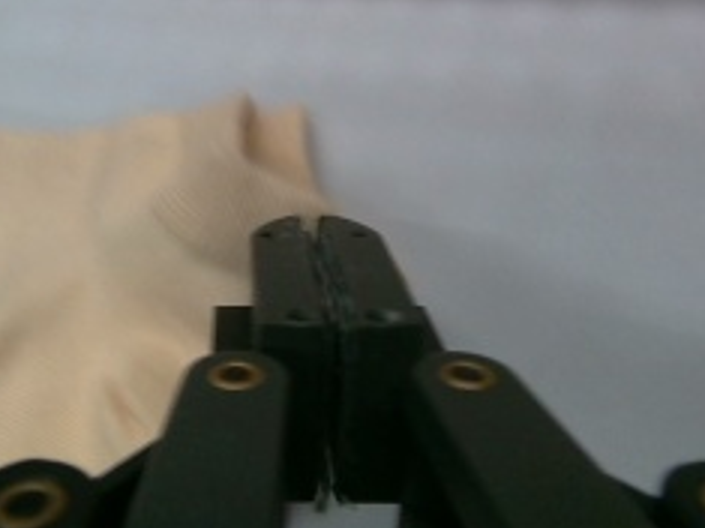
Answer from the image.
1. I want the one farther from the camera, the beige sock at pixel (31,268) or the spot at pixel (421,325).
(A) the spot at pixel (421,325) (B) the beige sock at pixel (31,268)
(B) the beige sock at pixel (31,268)
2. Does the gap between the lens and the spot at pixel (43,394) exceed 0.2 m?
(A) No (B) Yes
(A) No
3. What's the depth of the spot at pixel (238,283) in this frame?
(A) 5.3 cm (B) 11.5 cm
(B) 11.5 cm
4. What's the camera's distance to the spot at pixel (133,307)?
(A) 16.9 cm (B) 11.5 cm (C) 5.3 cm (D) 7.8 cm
(B) 11.5 cm
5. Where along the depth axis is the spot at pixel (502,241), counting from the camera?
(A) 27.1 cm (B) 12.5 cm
(B) 12.5 cm
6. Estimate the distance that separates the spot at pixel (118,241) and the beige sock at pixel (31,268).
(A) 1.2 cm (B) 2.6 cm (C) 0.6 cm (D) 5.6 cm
(B) 2.6 cm
